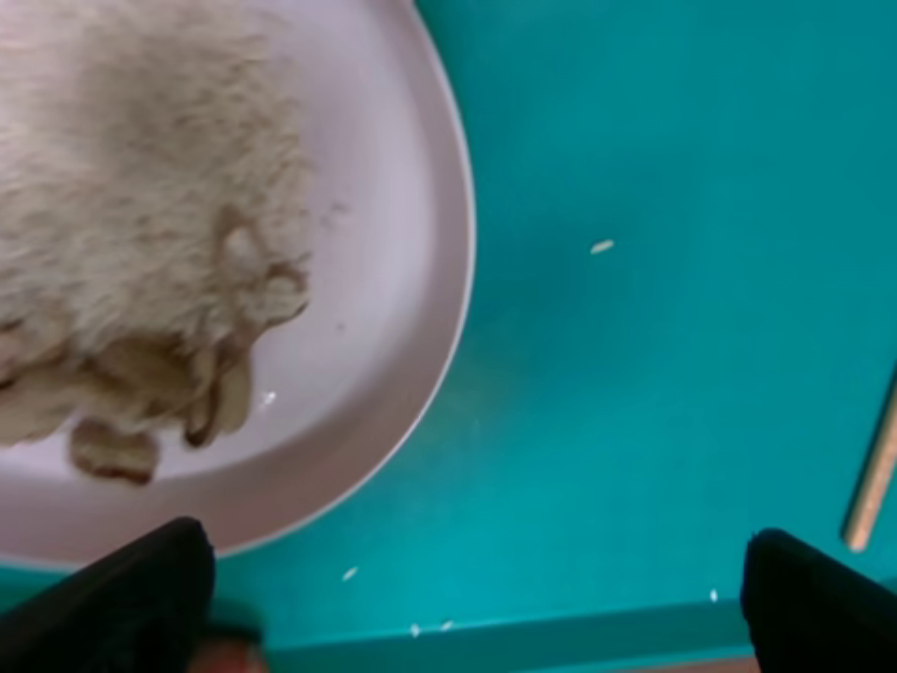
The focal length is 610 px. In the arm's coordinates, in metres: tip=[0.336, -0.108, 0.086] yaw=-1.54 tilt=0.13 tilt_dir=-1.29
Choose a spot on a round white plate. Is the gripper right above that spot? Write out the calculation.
Round white plate: pixel (352, 363)
Where the gripper would land: (444, 361)
Gap right in the image ≈ -0.024 m
Gap up in the image ≈ -0.006 m
Image right, in the arm's axes = (cos(yaw), sin(yaw)) = (cos(-1.54), sin(-1.54)) = (0.031, -1.000)
Image up, in the arm's axes = (-sin(yaw), cos(yaw)) = (1.000, 0.031)
Move = gap right · image right + gap up · image up = -0.024 · (0.031, -1.000) + (-0.006) · (1.000, 0.031) = (-0.007, 0.024) m
Target = tip + move = (0.336, -0.108) + (-0.007, 0.024) = (0.329, -0.084) m
Length of the move = √((-0.007)² + 0.024²) = 0.025 m
Lined up (within 0.02 m)? 0.025 ≥ 0.02, so no
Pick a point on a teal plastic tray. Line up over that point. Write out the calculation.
Teal plastic tray: pixel (726, 133)
Where the gripper would land: (444, 361)
Gap right in the image ≈ 0.076 m
Gap up in the image ≈ 0.054 m
Image right, in the arm's axes = (cos(yaw), sin(yaw)) = (cos(-1.54), sin(-1.54)) = (0.031, -1.000)
Image up, in the arm's axes = (-sin(yaw), cos(yaw)) = (1.000, 0.031)
Move = gap right · image right + gap up · image up = 0.076 · (0.031, -1.000) + 0.054 · (1.000, 0.031) = (0.056, -0.074) m
Target = tip + move = (0.336, -0.108) + (0.056, -0.074) = (0.392, -0.182) m
Length of the move = √(0.056² + (-0.074)²) = 0.093 m
Lined up already (within 0.02 m)? 0.093 ≥ 0.02, so no
